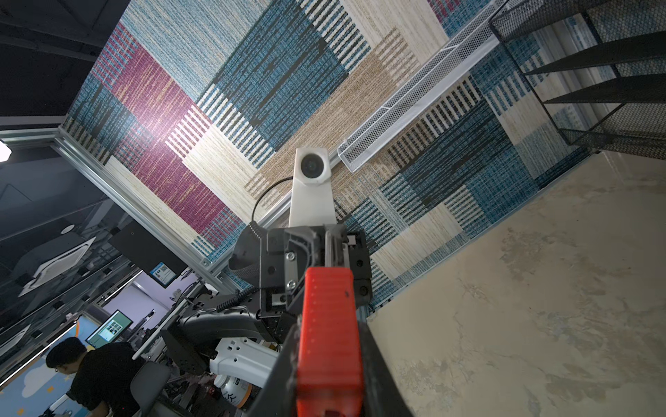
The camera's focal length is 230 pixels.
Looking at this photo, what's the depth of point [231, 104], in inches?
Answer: 23.0
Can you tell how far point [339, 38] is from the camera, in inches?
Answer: 20.9
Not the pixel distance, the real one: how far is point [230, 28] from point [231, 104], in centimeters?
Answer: 15.0
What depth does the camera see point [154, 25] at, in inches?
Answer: 20.9
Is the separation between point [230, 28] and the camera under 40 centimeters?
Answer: No
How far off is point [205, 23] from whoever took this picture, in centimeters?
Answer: 52.8
